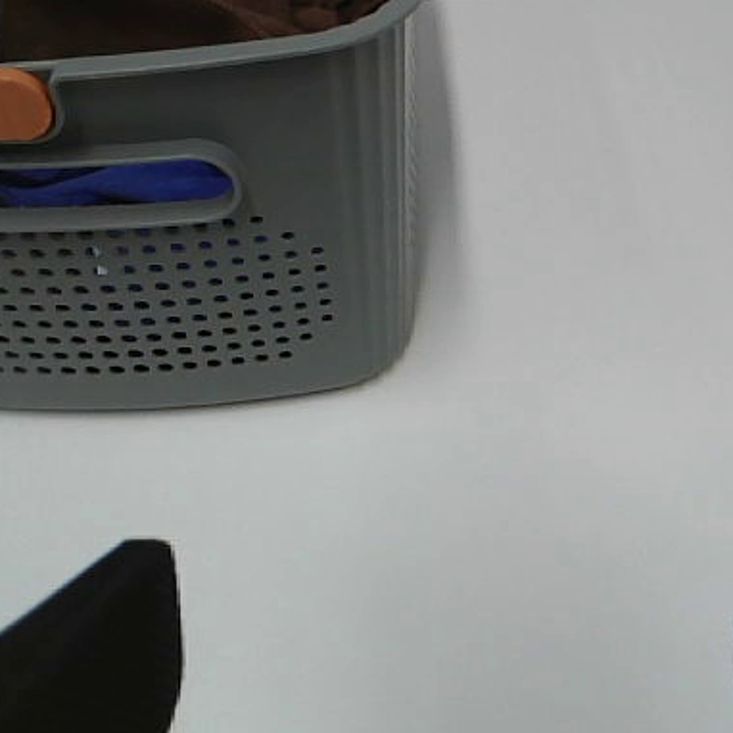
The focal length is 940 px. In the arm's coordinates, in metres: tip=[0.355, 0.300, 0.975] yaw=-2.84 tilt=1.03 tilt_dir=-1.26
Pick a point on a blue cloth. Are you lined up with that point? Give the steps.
Blue cloth: at (100, 185)
Spot straight below the gripper: below the picture
Gap right in the picture ≈ -0.123 m
Gap up in the picture ≈ 0.202 m
Picture right, in the arm's axes = (cos(yaw), sin(yaw)) = (cos(-2.84), sin(-2.84)) = (-0.955, -0.297)
Picture up, in the arm's axes = (-sin(yaw), cos(yaw)) = (0.297, -0.955)
Move = gap right × picture right + gap up × picture up = -0.123 × (-0.955, -0.297) + 0.202 × (0.297, -0.955) = (0.177, -0.156) m
Target = tip + move = (0.355, 0.300) + (0.177, -0.156) = (0.532, 0.144) m
Length of the move = √(0.177² + (-0.156)²) = 0.236 m
Lined up (within 0.02 m)? 0.236 ≥ 0.02, so no
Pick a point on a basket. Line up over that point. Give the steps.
Basket: at (158, 304)
Spot straight below the gripper: below the picture
Gap right in the picture ≈ -0.119 m
Gap up in the picture ≈ 0.201 m
Picture right, in the arm's axes = (cos(yaw), sin(yaw)) = (cos(-2.84), sin(-2.84)) = (-0.955, -0.297)
Picture up, in the arm's axes = (-sin(yaw), cos(yaw)) = (0.297, -0.955)
Move = gap right × picture right + gap up × picture up = -0.119 × (-0.955, -0.297) + 0.201 × (0.297, -0.955) = (0.173, -0.157) m
Target = tip + move = (0.355, 0.300) + (0.173, -0.157) = (0.528, 0.143) m
Length of the move = √(0.173² + (-0.157)²) = 0.234 m
Lined up already (within 0.02 m)? 0.234 ≥ 0.02, so no
